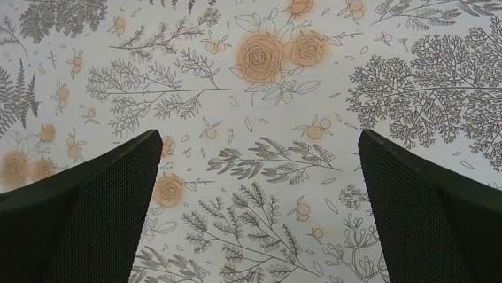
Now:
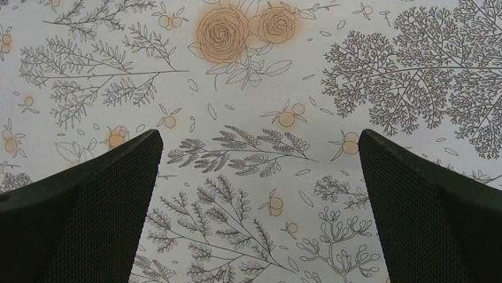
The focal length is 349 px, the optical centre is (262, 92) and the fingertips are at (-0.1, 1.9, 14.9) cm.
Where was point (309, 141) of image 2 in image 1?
[334, 152]
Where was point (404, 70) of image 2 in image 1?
[421, 90]
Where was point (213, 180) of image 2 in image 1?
[247, 186]
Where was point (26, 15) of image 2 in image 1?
[95, 41]
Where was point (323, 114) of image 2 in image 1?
[348, 129]
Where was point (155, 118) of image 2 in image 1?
[198, 129]
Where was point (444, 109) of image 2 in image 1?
[458, 125]
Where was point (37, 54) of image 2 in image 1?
[102, 73]
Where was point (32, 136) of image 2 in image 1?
[91, 143]
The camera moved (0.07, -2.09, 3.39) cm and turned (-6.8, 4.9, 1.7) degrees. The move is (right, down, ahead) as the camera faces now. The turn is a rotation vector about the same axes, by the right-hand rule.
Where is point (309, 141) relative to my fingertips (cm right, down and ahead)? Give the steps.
Same point in image 1: (334, 152)
Lens distortion: small
Corrected for the turn = (334, 152) rotated by (6.8, -4.9, -1.7) degrees = (304, 108)
Shift in y = 108 − 141 = -33 px
Pixels from centre = 108 − 92 = 16 px
Depth = (focal length × move down − pixels from centre × move ahead) ÷ shift = (349 × (-2.09) − 16 × 3.39) ÷ (-33) = (-729.41 − 54.24) ÷ (-33) = -783.65 ÷ (-33) = 23.7 cm
Right of the camera = (x − centre x) × depth ÷ focal length = (309 − 262) × 23.7 ÷ 349 = 3.2 cm
Down from the camera = (y − centre y) × depth ÷ focal length = (141 − 92) × 23.7 ÷ 349 = 3.3 cm
From the fingertips = (right, down, depth) − fingertips = (3.2, 3.3, 23.7) − (-0.1, 1.9, 14.9) = (3.3, 1.4, 8.8) cm
Between the fingers? no
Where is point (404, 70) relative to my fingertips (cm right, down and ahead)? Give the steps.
Same point in image 1: (421, 90)
Lens distortion: small
Corrected for the turn = (421, 90) rotated by (6.8, -4.9, -1.7) degrees = (387, 45)
Shift in y = 45 − 70 = -25 px
Pixels from centre = 45 − 92 = -47 px
Depth = (focal length × move down − pixels from centre × move ahead) ÷ shift = (349 × (-2.09) − (-47) × 3.39) ÷ (-25) = (-729.41 − (-159.33)) ÷ (-25) = -570.08 ÷ (-25) = 22.8 cm
Right of the camera = (x − centre x) × depth ÷ focal length = (404 − 262) × 22.8 ÷ 349 = 9.3 cm
Down from the camera = (y − centre y) × depth ÷ focal length = (70 − 92) × 22.8 ÷ 349 = -1.4 cm
From the fingertips = (right, down, depth) − fingertips = (9.3, -1.4, 22.8) − (-0.1, 1.9, 14.9) = (9.4, -3.3, 7.9) cm
Between the fingers? no
